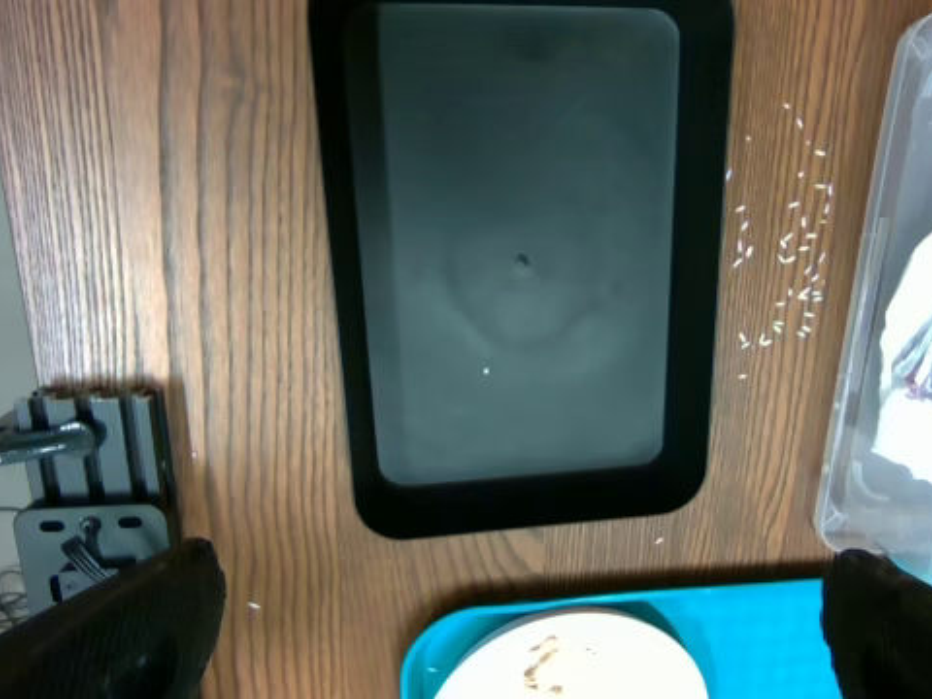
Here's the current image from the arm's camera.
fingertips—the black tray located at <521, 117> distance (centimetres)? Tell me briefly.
The distance separating the black tray located at <521, 117> from the fingertips is 26.7 cm.
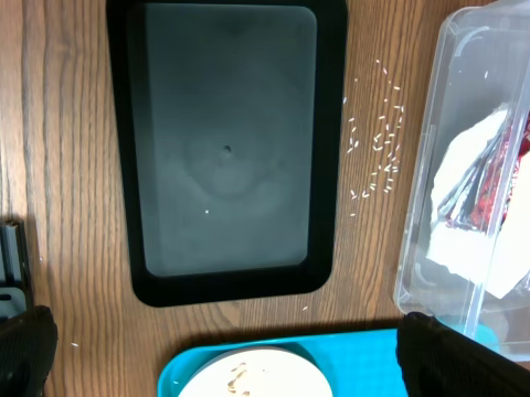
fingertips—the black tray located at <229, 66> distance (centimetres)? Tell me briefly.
The distance separating the black tray located at <229, 66> from the fingertips is 26.7 cm.
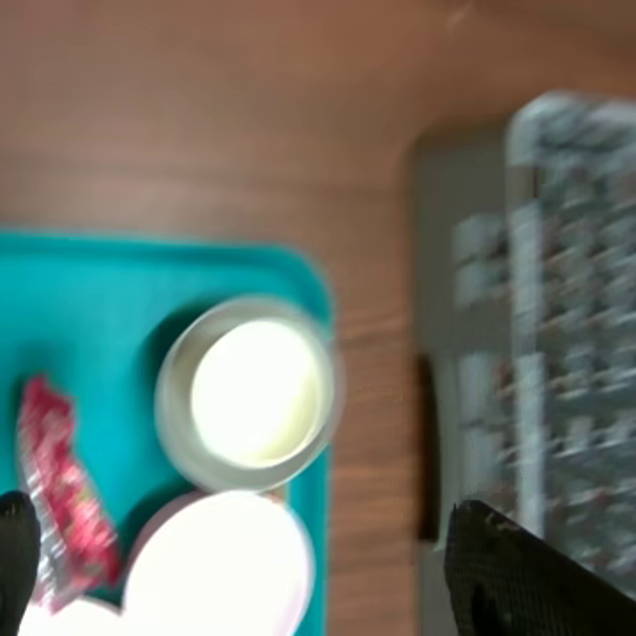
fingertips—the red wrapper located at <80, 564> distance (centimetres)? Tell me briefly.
The distance separating the red wrapper located at <80, 564> from the fingertips is 28.2 cm.
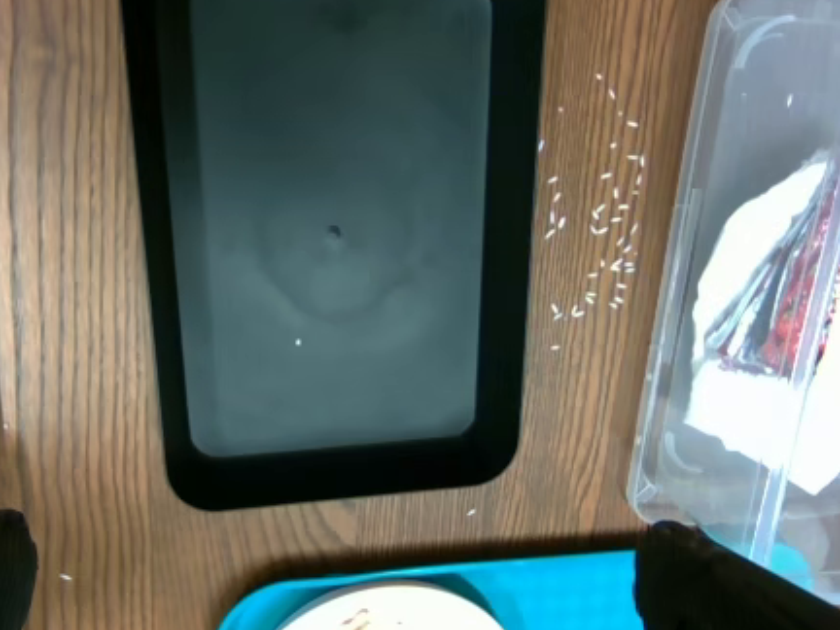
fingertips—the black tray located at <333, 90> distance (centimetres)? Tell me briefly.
The distance separating the black tray located at <333, 90> from the fingertips is 26.7 cm.
